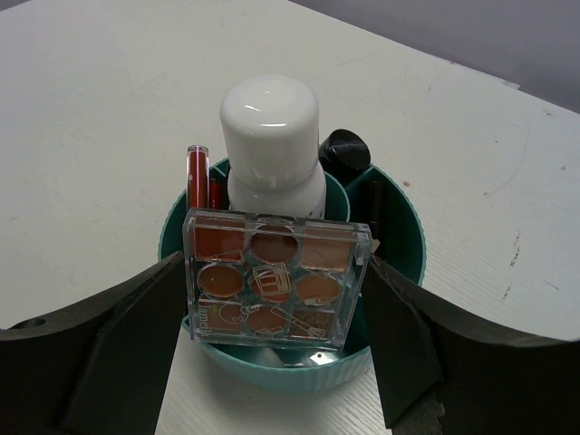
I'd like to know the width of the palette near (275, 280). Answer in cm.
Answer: 6.9 cm
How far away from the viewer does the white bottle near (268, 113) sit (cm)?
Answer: 12.1 cm
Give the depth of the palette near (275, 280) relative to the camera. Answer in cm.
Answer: 14.2 cm
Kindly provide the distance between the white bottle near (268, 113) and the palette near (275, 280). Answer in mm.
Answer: 64 mm
